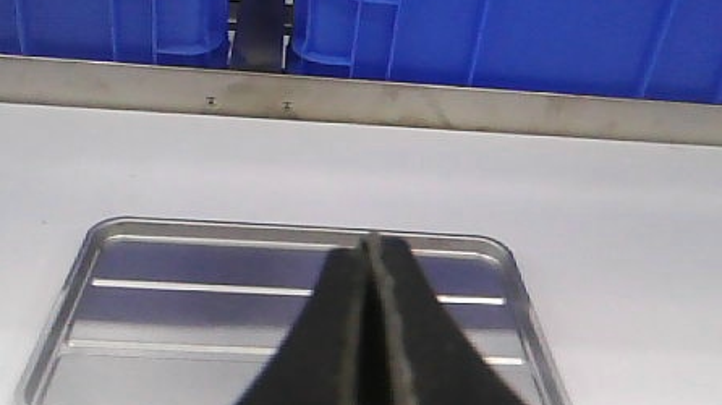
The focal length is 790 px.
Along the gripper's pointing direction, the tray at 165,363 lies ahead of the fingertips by 0.188 metres.
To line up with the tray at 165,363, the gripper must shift left.
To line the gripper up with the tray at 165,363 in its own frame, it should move 0.086 metres left and 0.166 metres down.
